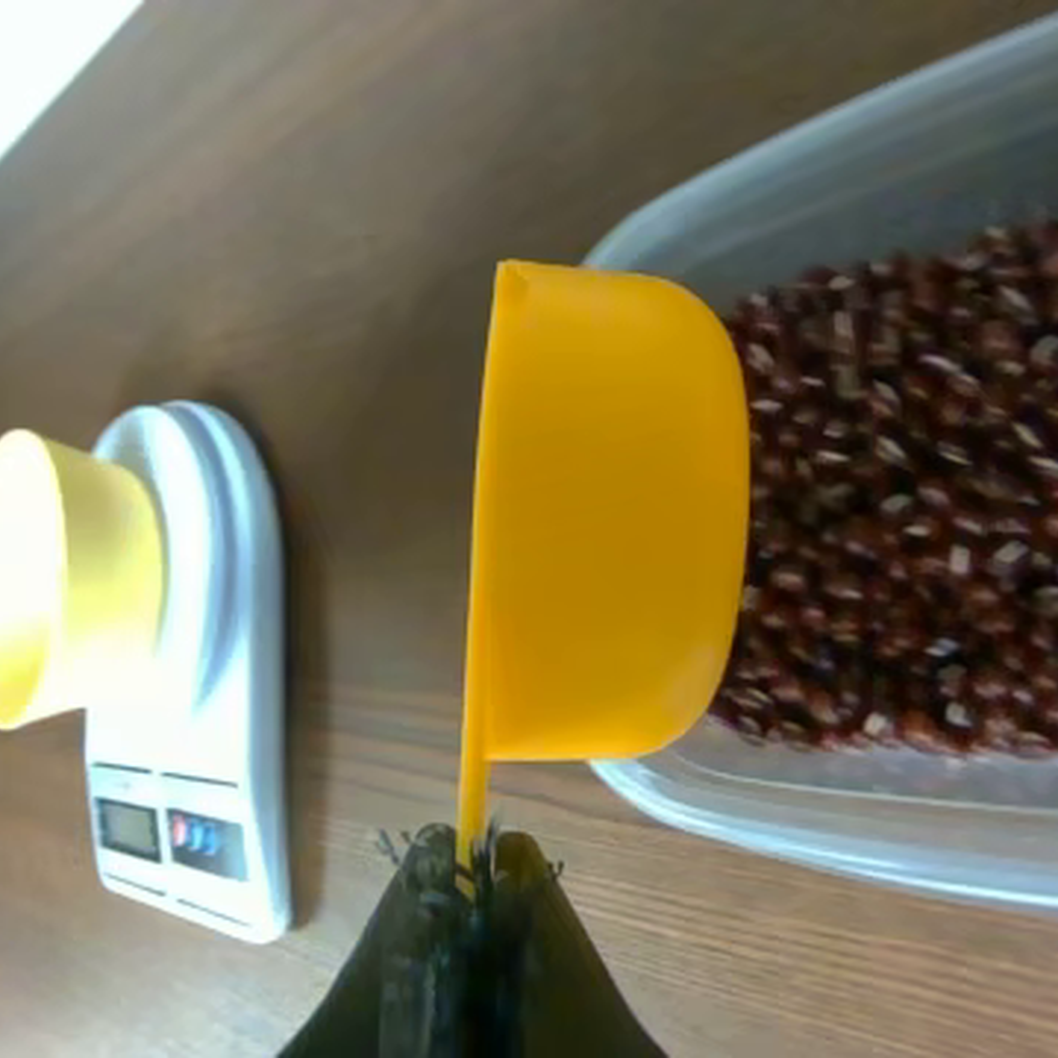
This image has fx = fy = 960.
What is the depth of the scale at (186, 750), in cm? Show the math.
Actual span ≈ 21.5 cm
Edge pixels: (177, 403), (190, 918)
Span in pixels = sqrt((190 - 177)^2 + (918 - 403)^2) = 515 px
Distance from the camera = focal length * actual span / span in pixels = 960 * 21.5 / 515 = 40.1 cm
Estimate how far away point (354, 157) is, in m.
0.382
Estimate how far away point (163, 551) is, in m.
0.380
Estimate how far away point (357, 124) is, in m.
0.382
